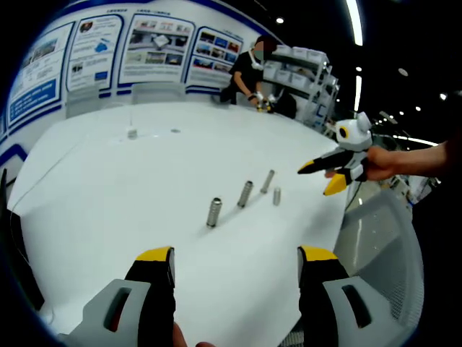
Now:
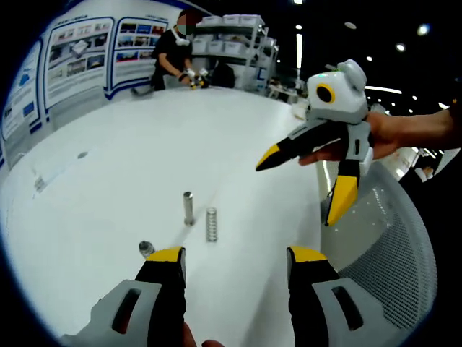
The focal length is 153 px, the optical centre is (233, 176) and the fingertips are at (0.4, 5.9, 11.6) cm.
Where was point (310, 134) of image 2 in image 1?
[333, 157]
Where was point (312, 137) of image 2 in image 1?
[335, 159]
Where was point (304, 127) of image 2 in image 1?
[332, 152]
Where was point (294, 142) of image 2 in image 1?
[323, 160]
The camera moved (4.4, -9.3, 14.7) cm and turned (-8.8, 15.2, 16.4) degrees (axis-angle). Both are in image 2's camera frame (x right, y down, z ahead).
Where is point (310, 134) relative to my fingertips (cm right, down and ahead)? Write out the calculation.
Match in image 1: (333, 157)
Lens distortion: too large to triangulate
Depth by eye ≈ 19.2 cm
Right of the camera ≈ 10.8 cm
Down from the camera ≈ -5.9 cm
From the fingertips = (right, down, depth) - fingertips = (10.8, -5.9, 19.2) - (0.4, 5.9, 11.6) = (10.4, -11.8, 7.6) cm
Would closing now pinch that exact spot? no
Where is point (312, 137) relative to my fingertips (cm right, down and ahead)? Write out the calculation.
Match in image 1: (335, 159)
Lens distortion: too large to triangulate
Depth by eye ≈ 19.1 cm
Right of the camera ≈ 11.2 cm
Down from the camera ≈ -5.5 cm
From the fingertips = (right, down, depth) - fingertips = (11.2, -5.5, 19.1) - (0.4, 5.9, 11.6) = (10.8, -11.4, 7.5) cm
Would closing now pinch that exact spot? no
